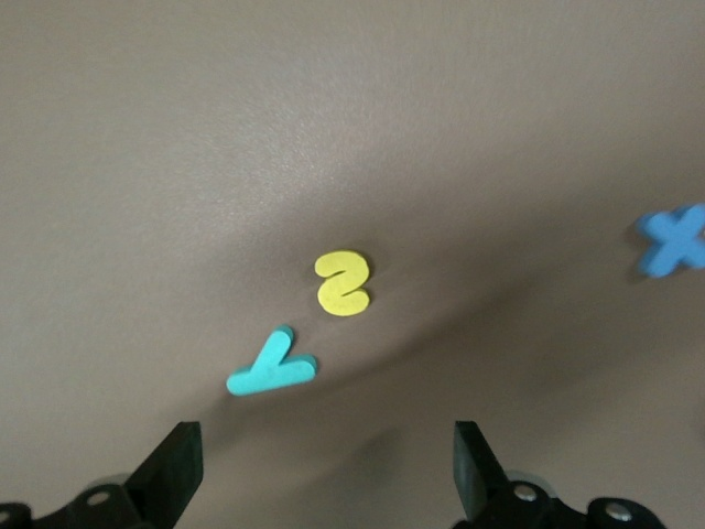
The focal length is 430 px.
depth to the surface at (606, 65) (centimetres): 15.8
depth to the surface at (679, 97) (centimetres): 16.0
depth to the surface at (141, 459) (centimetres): 18.0
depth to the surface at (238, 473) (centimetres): 18.0
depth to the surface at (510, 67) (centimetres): 15.8
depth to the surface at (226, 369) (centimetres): 17.4
